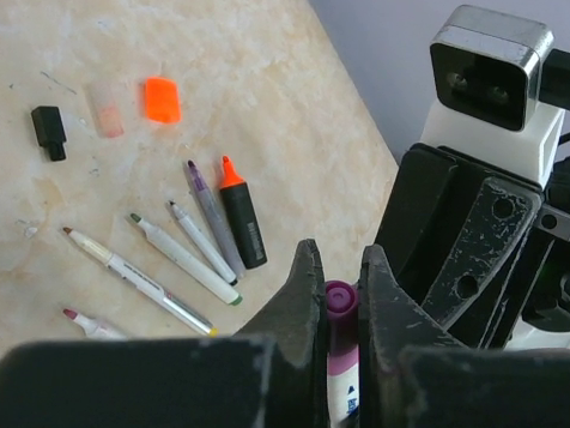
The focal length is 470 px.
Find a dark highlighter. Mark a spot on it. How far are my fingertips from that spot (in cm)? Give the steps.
Where the fingertips would meet: at (348, 255), depth ≈ 14.9 cm
Dark highlighter: at (241, 221), depth ≈ 40.1 cm
Forward = object depth - fingertip depth = 40.1 - 14.9 = 25.2 cm
Right of the fingertips ≈ -9.0 cm
Down from the fingertips ≈ 0.3 cm
Distance = √(forward² + right² + down²) = √(25.2² + (-9.0)² + 0.3²) = 26.8 cm
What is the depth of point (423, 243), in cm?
19.2
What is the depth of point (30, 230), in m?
0.276
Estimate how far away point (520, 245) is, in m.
0.183
